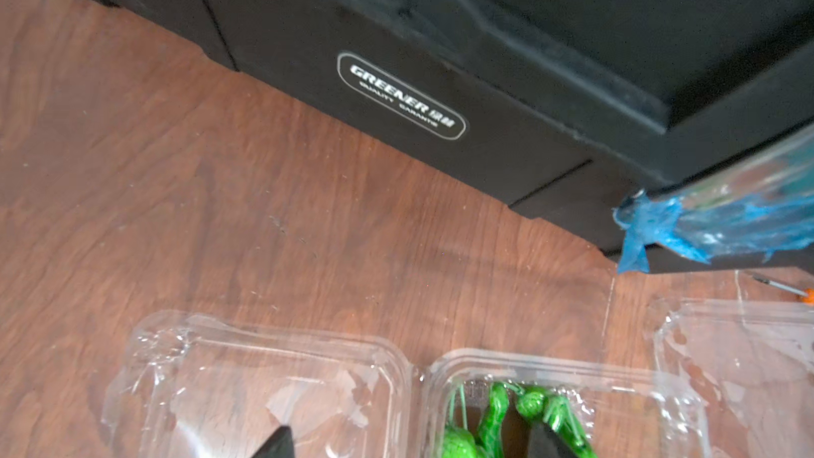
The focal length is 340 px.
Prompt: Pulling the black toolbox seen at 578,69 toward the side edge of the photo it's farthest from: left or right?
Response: left

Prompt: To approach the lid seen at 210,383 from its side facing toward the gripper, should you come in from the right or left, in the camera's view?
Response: right

